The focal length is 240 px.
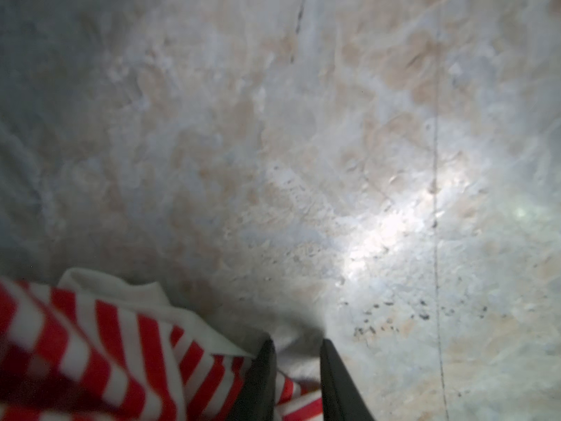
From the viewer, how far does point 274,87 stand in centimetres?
6.7

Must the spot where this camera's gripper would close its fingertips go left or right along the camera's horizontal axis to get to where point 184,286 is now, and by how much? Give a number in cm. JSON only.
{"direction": "left", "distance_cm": 4.0}

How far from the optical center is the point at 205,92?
0.067 metres

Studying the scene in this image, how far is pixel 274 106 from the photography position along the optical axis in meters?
0.068

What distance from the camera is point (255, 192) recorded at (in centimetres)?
7.6

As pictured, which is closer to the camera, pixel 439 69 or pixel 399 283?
pixel 439 69

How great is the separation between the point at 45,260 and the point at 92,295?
0.021 metres

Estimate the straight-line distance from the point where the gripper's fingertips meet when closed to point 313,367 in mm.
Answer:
15

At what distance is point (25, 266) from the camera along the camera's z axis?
0.271 ft

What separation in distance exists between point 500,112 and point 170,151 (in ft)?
0.332

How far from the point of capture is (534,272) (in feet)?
0.285

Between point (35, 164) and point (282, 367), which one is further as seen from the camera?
point (282, 367)

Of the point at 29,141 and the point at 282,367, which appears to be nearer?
the point at 29,141

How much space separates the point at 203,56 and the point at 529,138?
0.336 ft

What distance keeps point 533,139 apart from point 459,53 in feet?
0.125

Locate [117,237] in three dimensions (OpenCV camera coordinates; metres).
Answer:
(-0.052, 0.008, 0.080)

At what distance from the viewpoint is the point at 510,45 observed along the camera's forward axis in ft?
0.207

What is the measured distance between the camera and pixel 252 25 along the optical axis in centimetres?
6.2

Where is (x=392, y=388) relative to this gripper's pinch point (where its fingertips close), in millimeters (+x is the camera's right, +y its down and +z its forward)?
(46, 25, 13)

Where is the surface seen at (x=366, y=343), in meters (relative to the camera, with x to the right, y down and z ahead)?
(0.037, 0.053, 0.096)

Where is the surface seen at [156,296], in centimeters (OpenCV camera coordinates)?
(-4.1, 2.7, 8.3)

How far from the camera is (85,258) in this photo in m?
0.082

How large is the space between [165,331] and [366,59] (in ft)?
0.324

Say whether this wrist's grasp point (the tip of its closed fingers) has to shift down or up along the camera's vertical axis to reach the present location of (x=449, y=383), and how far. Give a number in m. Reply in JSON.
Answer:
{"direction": "down", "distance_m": 0.025}

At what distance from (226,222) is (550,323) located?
14.6cm
